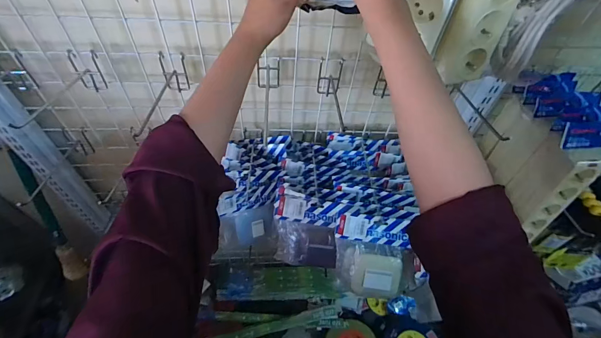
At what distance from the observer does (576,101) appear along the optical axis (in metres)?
0.526

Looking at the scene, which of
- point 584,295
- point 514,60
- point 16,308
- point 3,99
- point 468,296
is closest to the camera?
point 468,296

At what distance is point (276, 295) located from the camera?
49.77 inches

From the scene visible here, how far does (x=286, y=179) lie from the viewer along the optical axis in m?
0.619

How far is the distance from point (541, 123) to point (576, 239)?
18.37 inches

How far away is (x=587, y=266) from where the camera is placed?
1.205 meters

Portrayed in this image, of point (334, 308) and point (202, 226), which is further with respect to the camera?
point (334, 308)

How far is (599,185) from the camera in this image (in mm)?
901

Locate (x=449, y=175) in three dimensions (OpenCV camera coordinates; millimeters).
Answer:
(134, 6, 288)

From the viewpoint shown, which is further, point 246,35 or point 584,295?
point 584,295

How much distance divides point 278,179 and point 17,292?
1.079 metres

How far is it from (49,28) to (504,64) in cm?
70.6

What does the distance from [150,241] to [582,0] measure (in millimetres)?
684

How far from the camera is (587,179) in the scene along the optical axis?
50.5 cm

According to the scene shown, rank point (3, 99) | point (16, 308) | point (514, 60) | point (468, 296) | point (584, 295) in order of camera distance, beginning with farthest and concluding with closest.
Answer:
point (584, 295) > point (16, 308) > point (3, 99) > point (514, 60) > point (468, 296)

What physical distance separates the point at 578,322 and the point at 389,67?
1426 mm

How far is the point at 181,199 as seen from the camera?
0.917 feet

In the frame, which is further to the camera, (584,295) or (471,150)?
(584,295)

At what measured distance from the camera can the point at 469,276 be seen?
0.277m

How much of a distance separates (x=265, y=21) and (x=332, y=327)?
3.823ft

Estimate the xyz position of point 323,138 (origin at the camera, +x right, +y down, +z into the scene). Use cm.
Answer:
(5.0, -6.8, 70.4)

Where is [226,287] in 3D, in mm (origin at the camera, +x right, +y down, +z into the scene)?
(-291, 467, 1257)

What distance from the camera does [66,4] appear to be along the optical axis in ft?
1.623
